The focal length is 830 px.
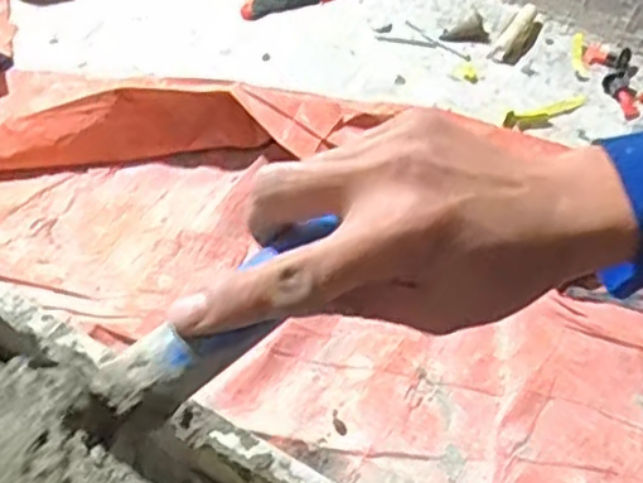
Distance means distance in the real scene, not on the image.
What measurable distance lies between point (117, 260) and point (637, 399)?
0.491m

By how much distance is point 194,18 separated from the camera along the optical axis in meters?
1.073

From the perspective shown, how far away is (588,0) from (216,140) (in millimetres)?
489

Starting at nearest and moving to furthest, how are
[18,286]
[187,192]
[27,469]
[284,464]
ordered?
[27,469]
[284,464]
[18,286]
[187,192]

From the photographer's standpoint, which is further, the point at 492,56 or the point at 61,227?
the point at 492,56

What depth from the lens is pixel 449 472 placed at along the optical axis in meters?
0.667

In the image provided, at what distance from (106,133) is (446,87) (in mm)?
391

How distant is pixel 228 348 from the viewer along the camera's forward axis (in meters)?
0.291

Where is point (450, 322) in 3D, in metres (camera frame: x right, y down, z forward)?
(0.049, 0.031, 0.314)

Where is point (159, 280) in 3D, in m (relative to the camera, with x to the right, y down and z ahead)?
(-0.153, 0.037, 0.779)

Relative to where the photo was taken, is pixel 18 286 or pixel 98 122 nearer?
pixel 18 286

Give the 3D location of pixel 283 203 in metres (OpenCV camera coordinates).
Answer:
(-0.014, -0.014, 0.299)

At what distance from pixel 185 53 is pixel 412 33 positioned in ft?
0.935

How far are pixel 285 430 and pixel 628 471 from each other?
0.279m

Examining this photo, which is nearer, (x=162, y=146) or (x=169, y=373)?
(x=169, y=373)

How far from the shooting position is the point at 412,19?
1061 mm

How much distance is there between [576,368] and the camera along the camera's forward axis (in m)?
0.714

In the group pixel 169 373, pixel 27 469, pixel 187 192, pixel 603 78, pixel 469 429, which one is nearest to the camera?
pixel 27 469

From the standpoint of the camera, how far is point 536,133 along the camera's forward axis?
3.056 feet

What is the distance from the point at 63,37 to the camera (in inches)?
41.43

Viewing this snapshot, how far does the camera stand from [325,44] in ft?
3.404

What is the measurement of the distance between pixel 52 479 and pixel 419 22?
0.919 metres

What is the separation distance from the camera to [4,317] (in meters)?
0.652
